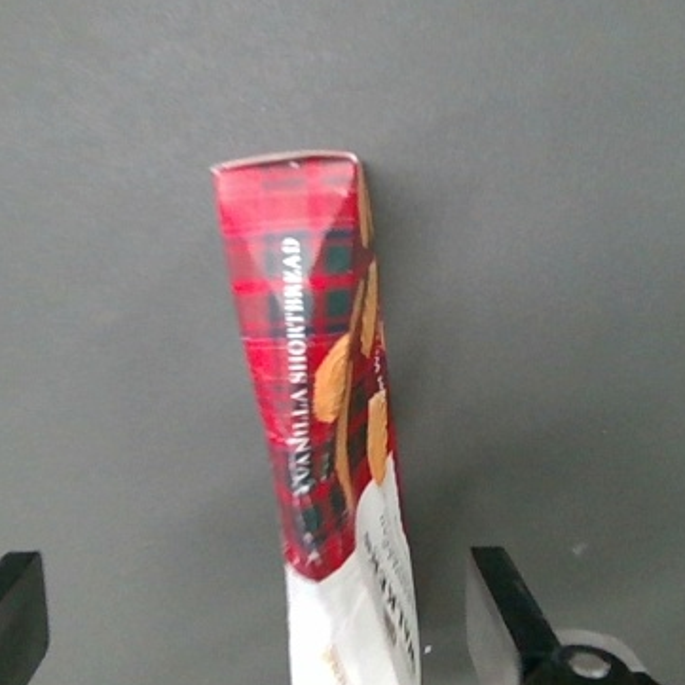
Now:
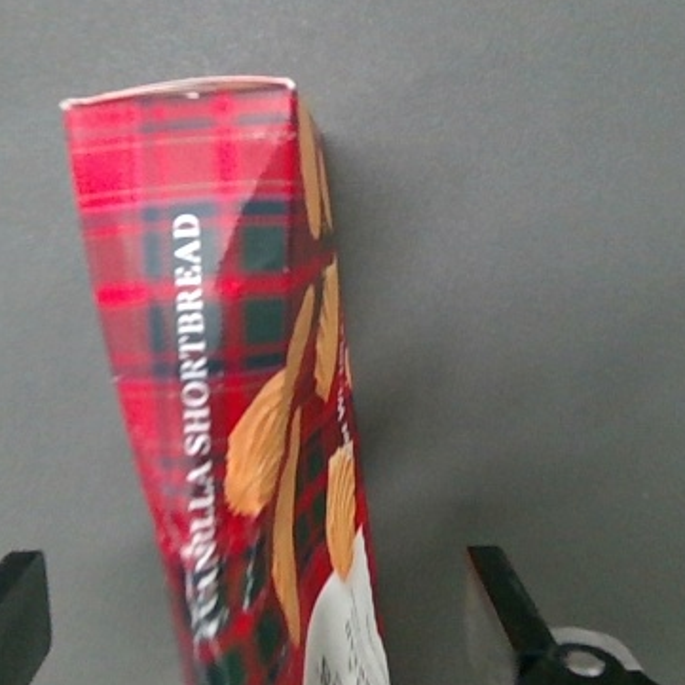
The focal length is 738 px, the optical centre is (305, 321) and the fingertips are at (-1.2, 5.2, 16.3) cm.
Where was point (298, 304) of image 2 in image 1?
[356, 292]
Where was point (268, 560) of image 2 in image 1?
[334, 456]
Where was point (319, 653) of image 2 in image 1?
[364, 528]
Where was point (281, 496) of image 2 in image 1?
[341, 418]
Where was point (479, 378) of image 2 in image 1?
[480, 344]
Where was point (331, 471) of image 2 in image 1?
[370, 409]
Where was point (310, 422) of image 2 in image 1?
[358, 372]
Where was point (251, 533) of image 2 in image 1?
[327, 434]
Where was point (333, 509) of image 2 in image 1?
[371, 436]
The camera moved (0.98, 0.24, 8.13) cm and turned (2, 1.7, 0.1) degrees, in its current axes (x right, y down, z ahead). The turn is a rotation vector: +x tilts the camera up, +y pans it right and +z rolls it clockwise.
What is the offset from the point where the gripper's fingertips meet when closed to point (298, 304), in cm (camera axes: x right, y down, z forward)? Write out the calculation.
Same point in image 1: (356, 292)
Lens distortion: small
Corrected for the turn = (356, 292) rotated by (-2, -1.7, -0.1) degrees = (334, 318)
Disparity in x = 334 - 298 = 36 px
Pixels from centre = 334 - 305 = 29 px
Depth = (focal length · move right - pixels from centre · move ahead) / disparity = (738 · 0.98 - 29 · 8.13) / 36 = (723.24 - 235.77) / 36 = 487.47 / 36 = 13.5 cm
Right of the camera = (x - centre x) · depth / focal length = (298 - 305) · 13.5 / 738 = -0.1 cm
Down from the camera = (y - centre y) · depth / focal length = (304 - 321) · 13.5 / 738 = -0.3 cm
Offset = (right, down, depth) - fingertips = (-0.1, -0.3, 13.5) - (-1.2, 5.2, 16.3) = (1.1, -5.5, -2.8) cm
Would the fingertips close on that exact spot? no
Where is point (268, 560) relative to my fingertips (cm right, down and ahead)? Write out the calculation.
Same point in image 1: (334, 456)
Lens distortion: small
Corrected for the turn = (334, 456) rotated by (-2, -1.7, -0.1) degrees = (312, 483)
Disparity in y = 483 - 560 = -77 px
Pixels from centre = 483 - 321 = 162 px
Depth = (focal length · move down - pixels from centre · move ahead) / disparity = (738 · 0.24 - 162 · 8.13) / (-77) = (177.12 - 1317.06) / (-77) = -1139.94 / (-77) = 14.8 cm
Right of the camera = (x - centre x) · depth / focal length = (268 - 305) · 14.8 / 738 = -0.7 cm
Down from the camera = (y - centre y) · depth / focal length = (560 - 321) · 14.8 / 738 = 4.8 cm
Offset = (right, down, depth) - fingertips = (-0.7, 4.8, 14.8) - (-1.2, 5.2, 16.3) = (0.5, -0.4, -1.5) cm
Would the fingertips close on that exact spot? yes
